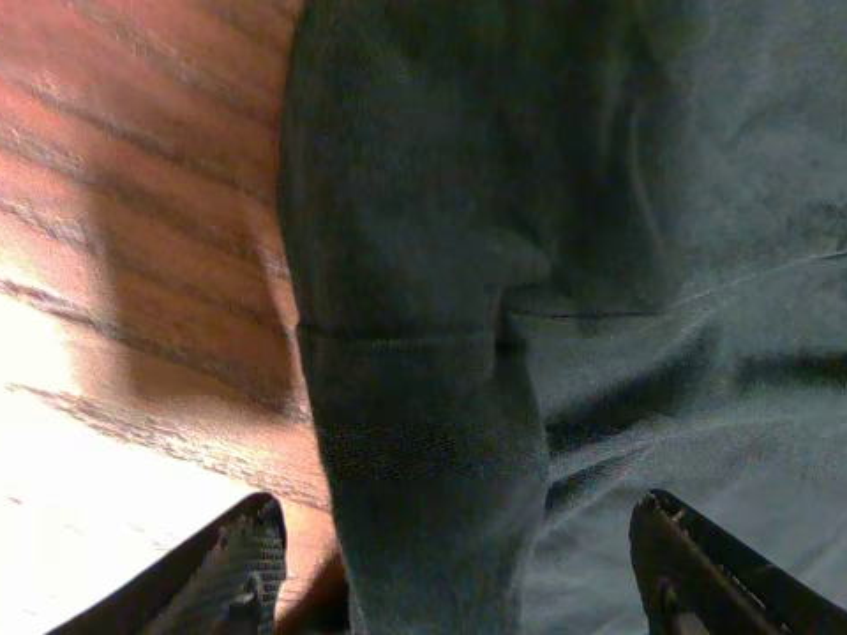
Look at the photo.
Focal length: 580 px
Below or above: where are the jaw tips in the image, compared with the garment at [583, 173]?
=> Below
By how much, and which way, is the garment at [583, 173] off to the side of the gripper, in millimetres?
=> Right: 27 millimetres
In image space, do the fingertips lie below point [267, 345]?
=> Yes
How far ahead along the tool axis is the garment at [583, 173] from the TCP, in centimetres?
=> About 5.3 centimetres
